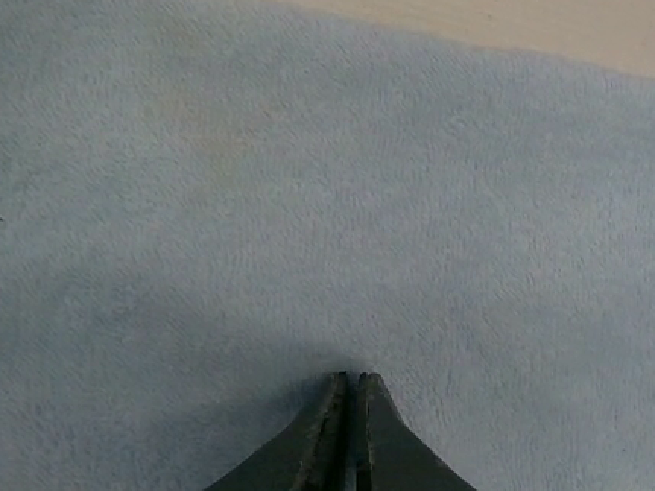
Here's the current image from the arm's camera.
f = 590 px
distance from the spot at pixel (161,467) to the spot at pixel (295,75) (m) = 0.100
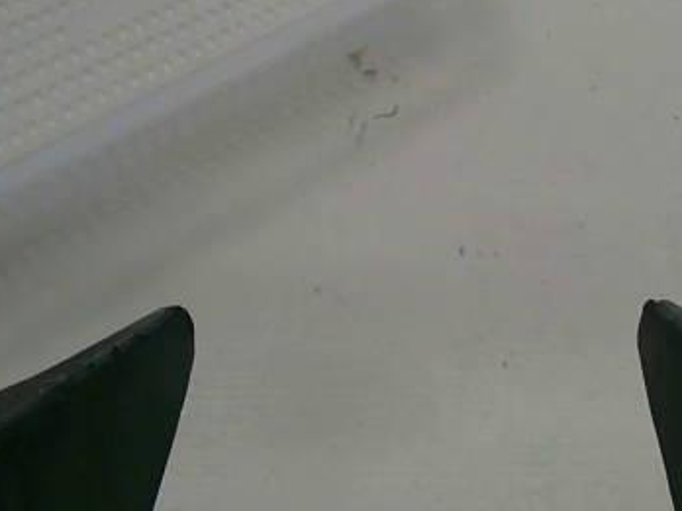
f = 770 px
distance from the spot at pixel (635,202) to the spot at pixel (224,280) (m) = 0.227
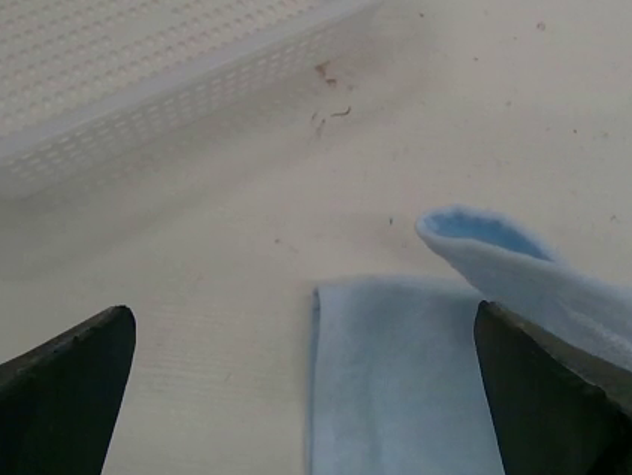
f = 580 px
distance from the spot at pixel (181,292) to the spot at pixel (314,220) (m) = 0.098
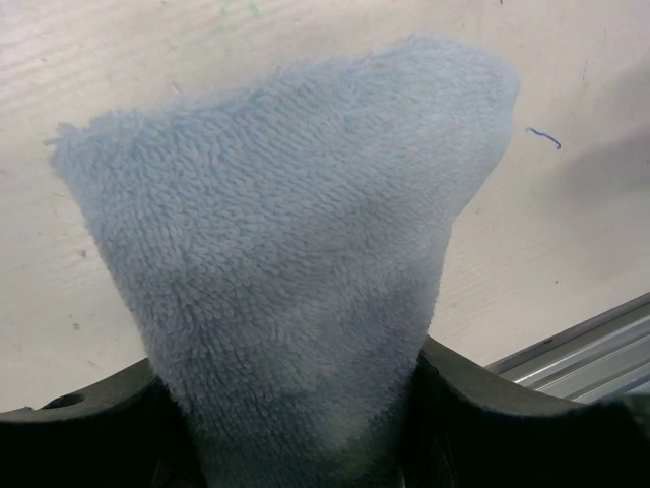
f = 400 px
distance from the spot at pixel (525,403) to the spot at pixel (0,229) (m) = 0.185
